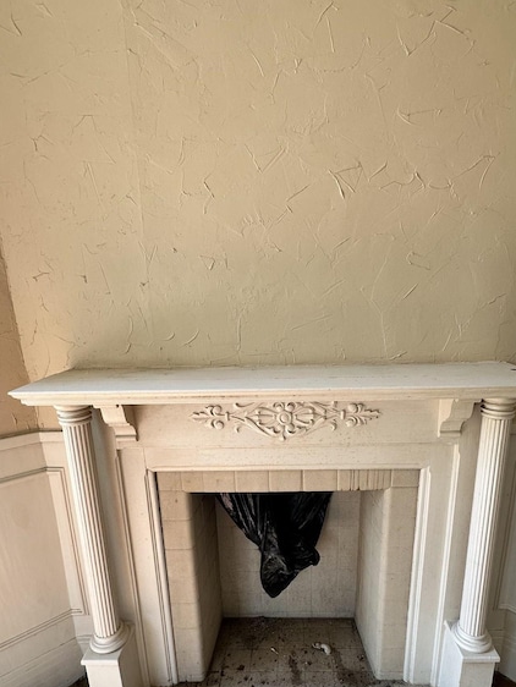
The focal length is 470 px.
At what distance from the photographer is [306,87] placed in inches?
61.8

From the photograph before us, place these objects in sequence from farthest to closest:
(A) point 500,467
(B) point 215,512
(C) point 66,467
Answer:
1. (B) point 215,512
2. (C) point 66,467
3. (A) point 500,467

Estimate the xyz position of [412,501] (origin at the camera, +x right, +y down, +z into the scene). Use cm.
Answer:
(59, 61, 172)

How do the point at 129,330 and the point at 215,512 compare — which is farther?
the point at 215,512

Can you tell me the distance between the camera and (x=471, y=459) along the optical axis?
1635mm

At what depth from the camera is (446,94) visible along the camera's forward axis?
5.09 feet

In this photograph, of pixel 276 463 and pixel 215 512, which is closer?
pixel 276 463

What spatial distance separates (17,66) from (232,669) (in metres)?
2.40

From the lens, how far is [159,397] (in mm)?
1433

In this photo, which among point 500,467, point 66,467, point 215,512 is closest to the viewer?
point 500,467

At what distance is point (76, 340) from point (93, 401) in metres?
0.38

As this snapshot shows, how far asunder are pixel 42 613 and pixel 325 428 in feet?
4.57

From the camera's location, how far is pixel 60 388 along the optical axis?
1457mm

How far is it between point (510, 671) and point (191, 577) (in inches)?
55.7

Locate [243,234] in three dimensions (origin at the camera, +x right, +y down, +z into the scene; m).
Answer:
(-0.04, -0.35, 1.63)

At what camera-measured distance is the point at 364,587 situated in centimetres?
206

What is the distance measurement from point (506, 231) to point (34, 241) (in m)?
1.60

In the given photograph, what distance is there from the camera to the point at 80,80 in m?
1.62

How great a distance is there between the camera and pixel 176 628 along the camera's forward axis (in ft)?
6.09

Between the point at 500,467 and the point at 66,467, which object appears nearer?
the point at 500,467

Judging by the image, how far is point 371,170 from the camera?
5.22 ft

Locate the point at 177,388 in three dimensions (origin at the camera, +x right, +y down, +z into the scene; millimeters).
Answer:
(-237, 140, 1424)

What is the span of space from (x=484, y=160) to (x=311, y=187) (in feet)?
1.84
